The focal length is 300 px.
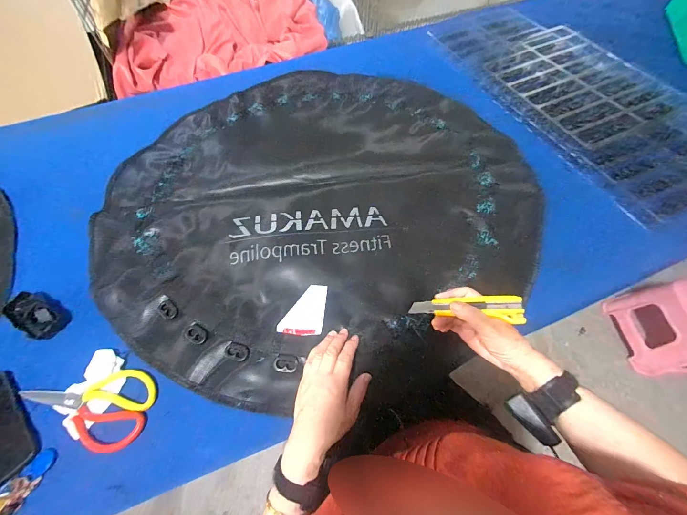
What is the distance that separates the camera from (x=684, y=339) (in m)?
1.003

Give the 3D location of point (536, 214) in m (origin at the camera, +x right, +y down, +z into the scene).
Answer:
(0.381, -0.084, 0.585)

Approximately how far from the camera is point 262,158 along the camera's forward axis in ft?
2.379

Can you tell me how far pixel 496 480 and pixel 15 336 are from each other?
73.5cm

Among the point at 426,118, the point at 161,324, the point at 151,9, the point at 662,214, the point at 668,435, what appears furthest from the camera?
the point at 151,9

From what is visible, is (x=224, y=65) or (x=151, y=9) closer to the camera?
(x=224, y=65)

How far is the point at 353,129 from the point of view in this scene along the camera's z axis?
786mm

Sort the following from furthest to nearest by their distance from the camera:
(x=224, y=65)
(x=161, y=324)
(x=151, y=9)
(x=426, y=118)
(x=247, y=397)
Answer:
(x=151, y=9)
(x=224, y=65)
(x=426, y=118)
(x=161, y=324)
(x=247, y=397)

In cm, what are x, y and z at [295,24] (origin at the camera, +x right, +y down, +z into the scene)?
(-24.4, -117.8, 149.9)

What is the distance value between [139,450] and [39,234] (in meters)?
0.546

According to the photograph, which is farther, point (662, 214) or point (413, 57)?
point (413, 57)

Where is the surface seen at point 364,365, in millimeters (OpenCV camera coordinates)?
(34, 176, 483)

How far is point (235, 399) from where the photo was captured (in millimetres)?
471

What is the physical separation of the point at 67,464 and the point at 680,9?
1.980 metres

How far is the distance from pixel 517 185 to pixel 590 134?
0.746 ft

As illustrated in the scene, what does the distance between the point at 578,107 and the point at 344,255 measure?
68.0 centimetres

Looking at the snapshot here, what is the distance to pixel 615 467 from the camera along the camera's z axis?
1.110ft

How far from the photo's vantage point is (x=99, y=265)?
1.885 ft

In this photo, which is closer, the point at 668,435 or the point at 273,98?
the point at 273,98

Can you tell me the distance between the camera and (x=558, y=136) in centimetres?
69.1

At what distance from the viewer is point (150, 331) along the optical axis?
0.522 metres

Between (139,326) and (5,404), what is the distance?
0.209 m

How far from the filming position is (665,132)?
26.83 inches
